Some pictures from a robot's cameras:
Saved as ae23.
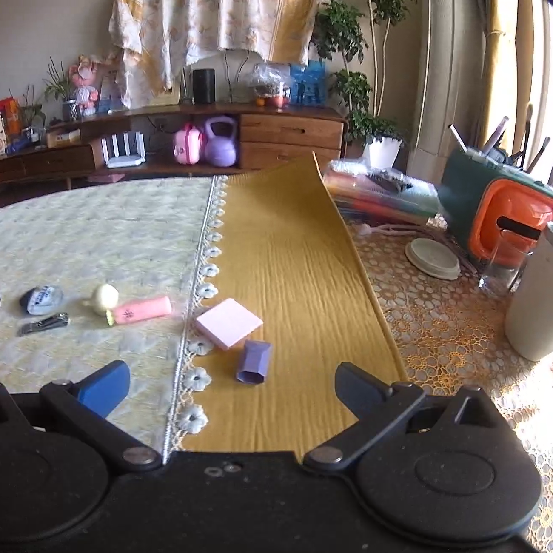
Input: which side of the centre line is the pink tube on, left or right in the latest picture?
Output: left
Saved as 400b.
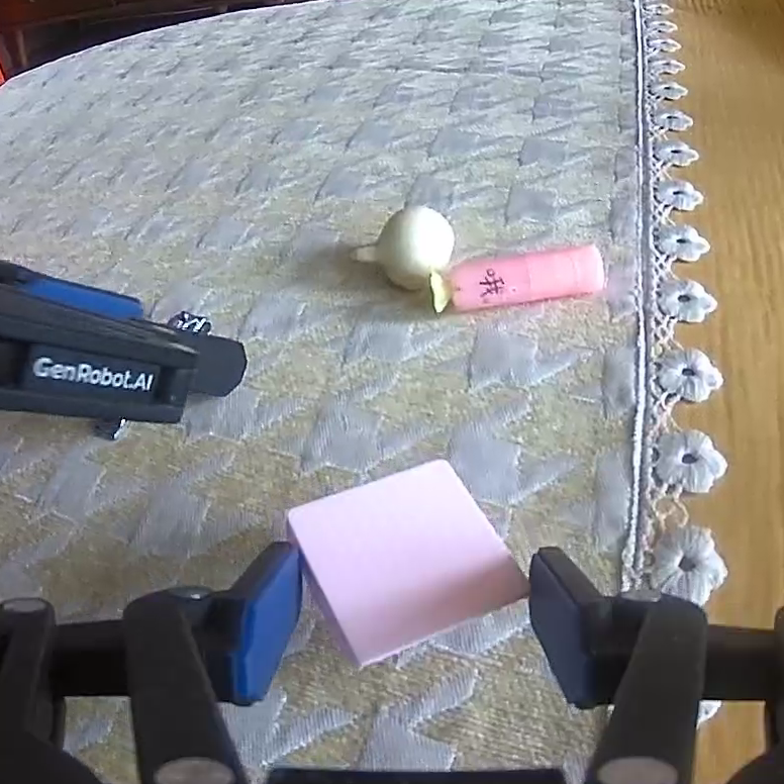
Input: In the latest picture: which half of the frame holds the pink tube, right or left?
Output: right
